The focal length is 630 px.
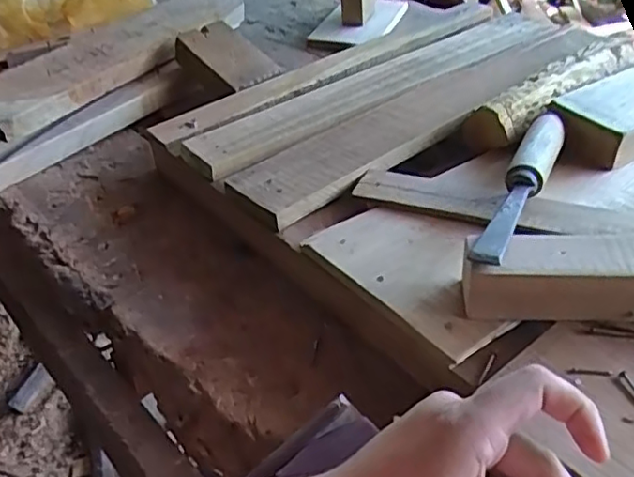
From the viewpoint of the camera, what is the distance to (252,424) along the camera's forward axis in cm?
40.3

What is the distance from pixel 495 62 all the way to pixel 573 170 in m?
0.200

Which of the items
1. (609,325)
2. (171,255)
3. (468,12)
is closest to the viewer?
(609,325)

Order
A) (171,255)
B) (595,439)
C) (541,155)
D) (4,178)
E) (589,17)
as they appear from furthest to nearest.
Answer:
(589,17) > (4,178) > (171,255) > (541,155) > (595,439)

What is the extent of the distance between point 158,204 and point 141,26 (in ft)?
0.920

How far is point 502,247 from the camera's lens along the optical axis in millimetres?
378

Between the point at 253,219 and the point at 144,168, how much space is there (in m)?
0.188

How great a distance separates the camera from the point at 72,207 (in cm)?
60.3

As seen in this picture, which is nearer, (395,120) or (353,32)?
(395,120)

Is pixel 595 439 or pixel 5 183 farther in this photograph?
pixel 5 183

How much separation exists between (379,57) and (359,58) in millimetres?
22

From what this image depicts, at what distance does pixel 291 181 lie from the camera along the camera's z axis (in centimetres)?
51.3

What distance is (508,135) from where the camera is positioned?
1.735 feet

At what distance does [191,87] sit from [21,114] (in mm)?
186

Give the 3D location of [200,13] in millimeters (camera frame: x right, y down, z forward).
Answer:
(-146, -280, 785)

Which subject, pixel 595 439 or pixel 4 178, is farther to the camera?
pixel 4 178

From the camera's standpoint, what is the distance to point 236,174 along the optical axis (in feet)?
1.716

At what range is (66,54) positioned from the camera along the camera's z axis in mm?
678

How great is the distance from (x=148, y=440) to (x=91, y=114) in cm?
39.0

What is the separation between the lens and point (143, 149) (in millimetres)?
682

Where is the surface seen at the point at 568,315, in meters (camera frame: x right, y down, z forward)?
(0.153, 0.047, 0.383)

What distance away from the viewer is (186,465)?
41.4 cm

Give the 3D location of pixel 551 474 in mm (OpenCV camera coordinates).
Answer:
(105, 106, 282)
